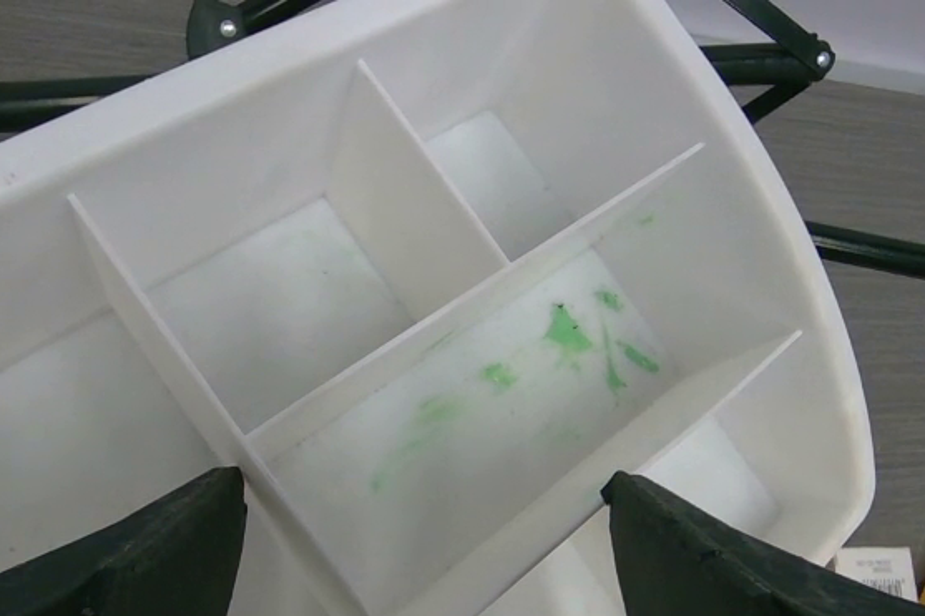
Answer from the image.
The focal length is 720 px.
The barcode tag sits 36.6 centimeters from the gripper's fingertips.
